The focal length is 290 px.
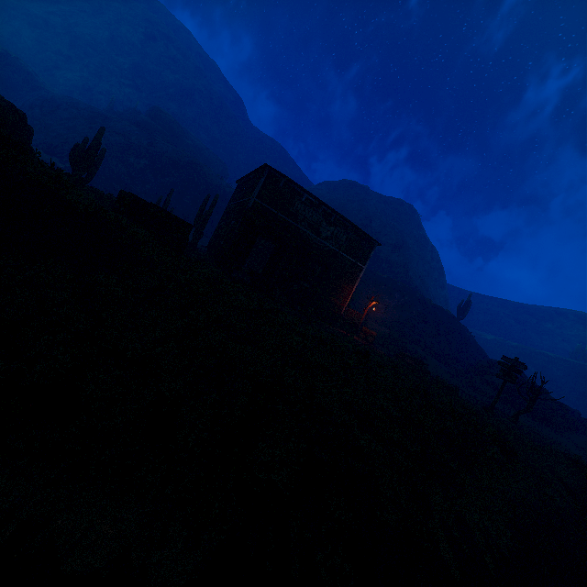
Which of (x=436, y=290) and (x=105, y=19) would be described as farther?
(x=105, y=19)

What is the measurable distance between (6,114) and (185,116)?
76.3 m

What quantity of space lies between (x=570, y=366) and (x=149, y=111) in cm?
8764

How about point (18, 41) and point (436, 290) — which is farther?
point (18, 41)

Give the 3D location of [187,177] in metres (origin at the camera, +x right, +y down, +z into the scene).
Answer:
(-16.06, -17.59, 44.50)

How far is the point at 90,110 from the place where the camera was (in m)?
45.9

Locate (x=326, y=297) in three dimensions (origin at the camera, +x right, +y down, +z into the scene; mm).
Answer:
(2493, 307, 21859)

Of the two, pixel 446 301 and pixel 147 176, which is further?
pixel 446 301

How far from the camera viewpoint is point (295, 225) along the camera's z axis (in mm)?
19656

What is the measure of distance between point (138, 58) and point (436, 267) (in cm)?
9449

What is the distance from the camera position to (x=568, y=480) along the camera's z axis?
38.4 ft

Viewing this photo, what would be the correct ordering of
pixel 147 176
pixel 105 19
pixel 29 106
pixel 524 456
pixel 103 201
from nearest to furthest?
pixel 524 456 < pixel 103 201 < pixel 147 176 < pixel 29 106 < pixel 105 19

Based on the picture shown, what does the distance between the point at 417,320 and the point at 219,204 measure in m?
33.7

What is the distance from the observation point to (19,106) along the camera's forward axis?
4522 cm

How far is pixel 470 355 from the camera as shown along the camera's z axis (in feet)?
122

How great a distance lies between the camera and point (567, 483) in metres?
11.6

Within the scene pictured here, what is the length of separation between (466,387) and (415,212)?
52.6m

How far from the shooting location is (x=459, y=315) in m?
40.6

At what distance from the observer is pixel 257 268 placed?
86.4 ft

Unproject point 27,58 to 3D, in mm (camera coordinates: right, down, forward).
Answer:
(-55949, -49572, 61844)

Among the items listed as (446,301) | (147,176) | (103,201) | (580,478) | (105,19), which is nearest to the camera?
(580,478)

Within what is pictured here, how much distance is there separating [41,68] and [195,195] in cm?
5439

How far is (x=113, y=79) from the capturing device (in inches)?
2734
